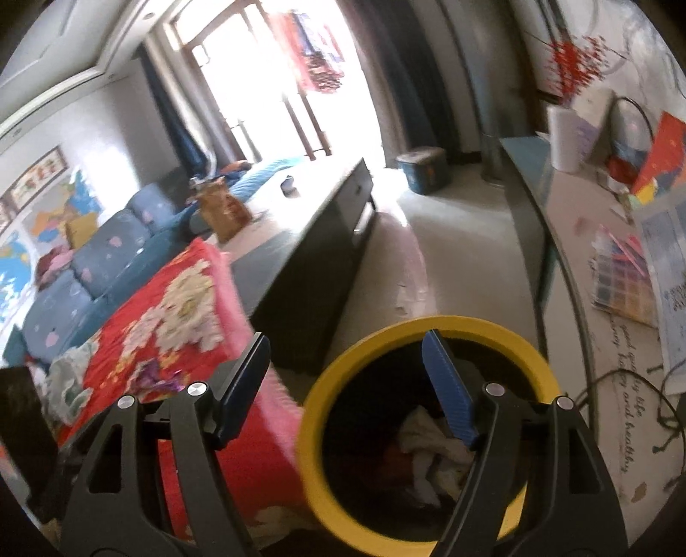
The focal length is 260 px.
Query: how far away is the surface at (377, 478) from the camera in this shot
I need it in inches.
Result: 12.7
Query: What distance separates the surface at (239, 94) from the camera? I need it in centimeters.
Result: 216.1
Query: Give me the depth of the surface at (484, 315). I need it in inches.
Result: 33.1
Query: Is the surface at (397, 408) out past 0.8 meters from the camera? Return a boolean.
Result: False
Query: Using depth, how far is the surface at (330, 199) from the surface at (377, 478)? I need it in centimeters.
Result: 95.6
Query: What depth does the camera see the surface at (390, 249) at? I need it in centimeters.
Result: 134.6
